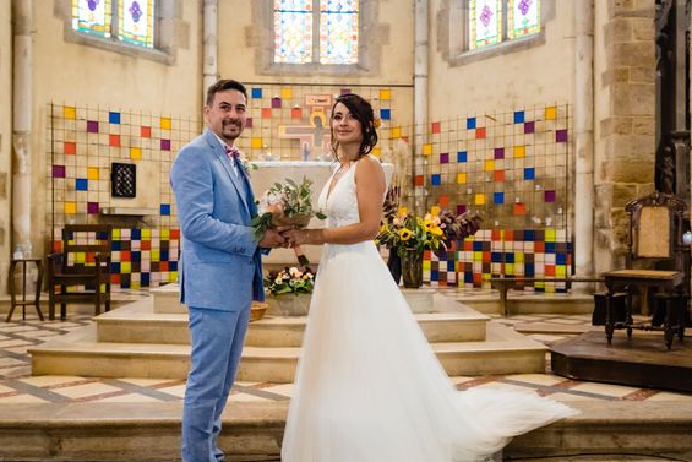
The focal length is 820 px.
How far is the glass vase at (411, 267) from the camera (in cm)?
622.7
